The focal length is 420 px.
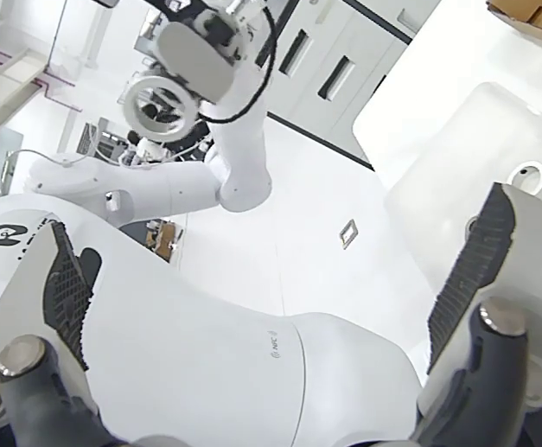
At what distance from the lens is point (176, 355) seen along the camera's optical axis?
1.388ft

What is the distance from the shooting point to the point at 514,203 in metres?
0.09

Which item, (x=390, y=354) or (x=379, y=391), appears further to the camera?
(x=390, y=354)

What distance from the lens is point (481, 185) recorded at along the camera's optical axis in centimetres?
53.8

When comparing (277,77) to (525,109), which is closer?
(525,109)

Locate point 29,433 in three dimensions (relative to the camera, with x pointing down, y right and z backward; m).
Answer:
(0.033, -0.039, -0.067)

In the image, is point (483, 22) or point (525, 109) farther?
point (483, 22)

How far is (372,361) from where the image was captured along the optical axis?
0.52 m

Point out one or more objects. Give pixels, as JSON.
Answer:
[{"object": "loose ring", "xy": [531, 176]}]

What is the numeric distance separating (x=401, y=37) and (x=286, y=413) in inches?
35.98

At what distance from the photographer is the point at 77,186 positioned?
52.6 cm

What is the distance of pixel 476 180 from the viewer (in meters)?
0.55

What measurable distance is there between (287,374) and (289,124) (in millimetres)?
748

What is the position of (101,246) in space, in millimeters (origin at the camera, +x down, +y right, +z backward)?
(26, -184, -445)

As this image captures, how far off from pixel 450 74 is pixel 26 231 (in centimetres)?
65.8

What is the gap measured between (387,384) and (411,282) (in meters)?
0.96

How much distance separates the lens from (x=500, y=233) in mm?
83

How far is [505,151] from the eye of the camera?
51.9 cm
